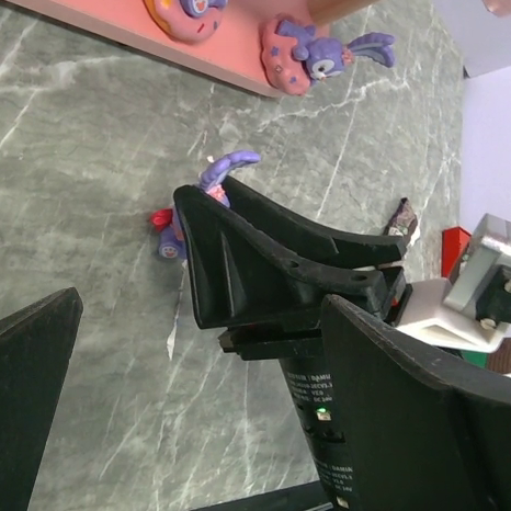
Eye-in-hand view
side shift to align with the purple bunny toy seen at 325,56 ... Right by 3.2 in
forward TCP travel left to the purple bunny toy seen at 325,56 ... 8.7 in
